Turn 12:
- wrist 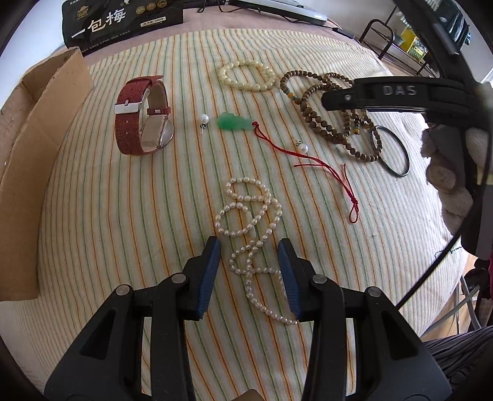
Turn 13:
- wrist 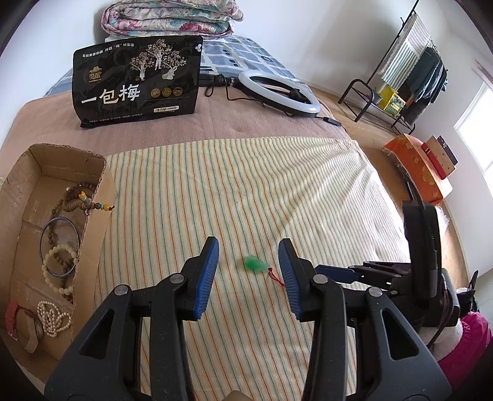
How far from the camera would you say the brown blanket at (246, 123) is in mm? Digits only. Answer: 368
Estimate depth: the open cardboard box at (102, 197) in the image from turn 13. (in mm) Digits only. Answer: 149
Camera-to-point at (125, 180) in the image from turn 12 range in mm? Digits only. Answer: 122
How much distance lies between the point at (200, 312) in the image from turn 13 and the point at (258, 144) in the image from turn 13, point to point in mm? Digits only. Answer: 302
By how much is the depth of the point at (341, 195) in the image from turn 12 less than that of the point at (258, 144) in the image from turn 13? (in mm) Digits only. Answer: 188
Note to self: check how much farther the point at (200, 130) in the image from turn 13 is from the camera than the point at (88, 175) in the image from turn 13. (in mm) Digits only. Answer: 143
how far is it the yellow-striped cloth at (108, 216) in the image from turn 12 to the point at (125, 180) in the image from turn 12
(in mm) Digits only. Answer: 30
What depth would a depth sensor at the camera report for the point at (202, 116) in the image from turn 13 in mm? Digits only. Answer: 342
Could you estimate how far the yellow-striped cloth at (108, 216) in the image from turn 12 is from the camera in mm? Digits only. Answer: 112
